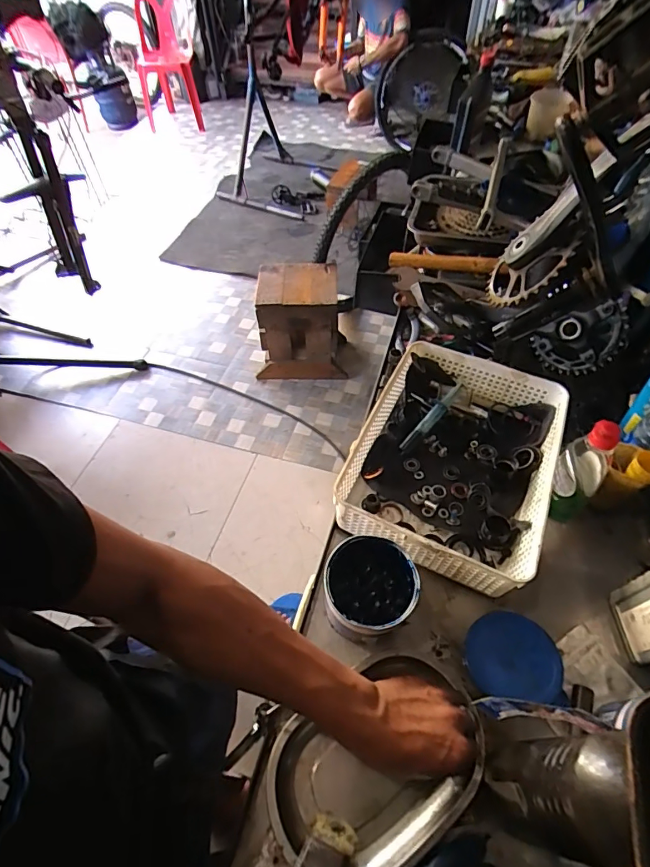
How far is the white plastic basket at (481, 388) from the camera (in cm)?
63.2
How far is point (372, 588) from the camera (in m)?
0.480
